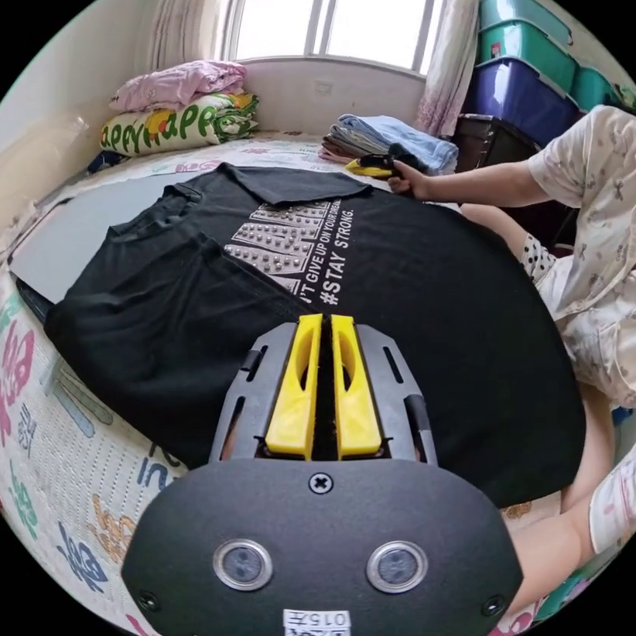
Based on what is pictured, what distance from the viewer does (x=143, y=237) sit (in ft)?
1.161

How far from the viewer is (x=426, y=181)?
53.2 cm

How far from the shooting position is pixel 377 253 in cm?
38.2

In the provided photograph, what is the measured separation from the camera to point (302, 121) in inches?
60.86

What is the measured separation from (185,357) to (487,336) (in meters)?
0.438

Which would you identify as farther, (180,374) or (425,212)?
(425,212)

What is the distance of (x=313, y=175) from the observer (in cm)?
60.8

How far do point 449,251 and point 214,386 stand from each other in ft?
1.682

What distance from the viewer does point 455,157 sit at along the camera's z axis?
833mm

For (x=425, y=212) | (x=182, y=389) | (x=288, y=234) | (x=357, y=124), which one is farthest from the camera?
(x=357, y=124)

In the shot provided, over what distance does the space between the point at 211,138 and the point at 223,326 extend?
1.710 metres

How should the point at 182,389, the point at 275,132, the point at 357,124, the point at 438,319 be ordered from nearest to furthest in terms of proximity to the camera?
the point at 182,389 < the point at 438,319 < the point at 357,124 < the point at 275,132

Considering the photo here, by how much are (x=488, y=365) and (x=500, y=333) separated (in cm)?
8.4

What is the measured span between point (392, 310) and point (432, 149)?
1.071 meters

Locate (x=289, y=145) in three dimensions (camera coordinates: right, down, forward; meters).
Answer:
(-0.194, -1.116, 1.146)

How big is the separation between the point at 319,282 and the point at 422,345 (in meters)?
0.172

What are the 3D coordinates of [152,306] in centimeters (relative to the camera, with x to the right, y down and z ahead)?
(-23.9, -1.6, 26.3)

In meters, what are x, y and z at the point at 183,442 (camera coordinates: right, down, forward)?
(-0.141, 0.129, 0.181)

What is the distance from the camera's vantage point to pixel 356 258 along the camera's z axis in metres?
0.366

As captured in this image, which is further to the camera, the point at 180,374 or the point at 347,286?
the point at 347,286

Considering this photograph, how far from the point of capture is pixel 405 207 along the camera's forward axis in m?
0.540

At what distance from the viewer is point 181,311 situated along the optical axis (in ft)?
0.857
